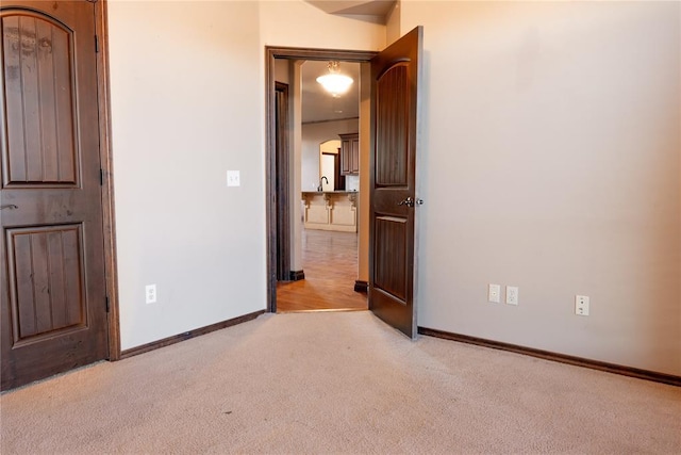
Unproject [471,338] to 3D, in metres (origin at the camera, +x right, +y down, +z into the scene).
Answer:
(0.88, 0.74, 2.86)

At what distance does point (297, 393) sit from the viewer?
2.12 metres

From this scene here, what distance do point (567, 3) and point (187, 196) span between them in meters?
2.59

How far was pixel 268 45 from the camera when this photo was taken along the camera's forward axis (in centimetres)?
335

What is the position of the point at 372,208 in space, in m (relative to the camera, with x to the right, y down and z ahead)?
(0.26, -0.15, 3.46)

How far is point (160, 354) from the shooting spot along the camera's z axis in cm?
262

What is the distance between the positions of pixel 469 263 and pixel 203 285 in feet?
6.03

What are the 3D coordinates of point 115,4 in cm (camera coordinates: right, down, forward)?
(-127, -125, 241)

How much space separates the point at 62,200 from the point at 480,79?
2.55 metres

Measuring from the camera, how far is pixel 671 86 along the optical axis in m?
2.20

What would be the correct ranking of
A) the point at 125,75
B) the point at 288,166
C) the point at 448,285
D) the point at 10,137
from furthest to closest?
the point at 288,166 → the point at 448,285 → the point at 125,75 → the point at 10,137

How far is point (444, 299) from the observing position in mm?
2971

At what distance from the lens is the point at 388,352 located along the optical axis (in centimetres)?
270

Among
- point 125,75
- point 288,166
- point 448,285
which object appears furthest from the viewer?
point 288,166

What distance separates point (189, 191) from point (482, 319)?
6.98 ft

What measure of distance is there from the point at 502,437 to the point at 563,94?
188 centimetres

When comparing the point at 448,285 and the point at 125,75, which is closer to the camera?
the point at 125,75

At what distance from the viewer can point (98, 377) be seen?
2279mm

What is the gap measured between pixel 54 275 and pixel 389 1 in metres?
2.91

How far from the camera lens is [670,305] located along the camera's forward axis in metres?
2.26

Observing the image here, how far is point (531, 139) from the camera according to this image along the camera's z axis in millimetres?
2576

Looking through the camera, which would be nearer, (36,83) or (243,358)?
(36,83)

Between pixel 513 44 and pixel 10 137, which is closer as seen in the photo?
pixel 10 137
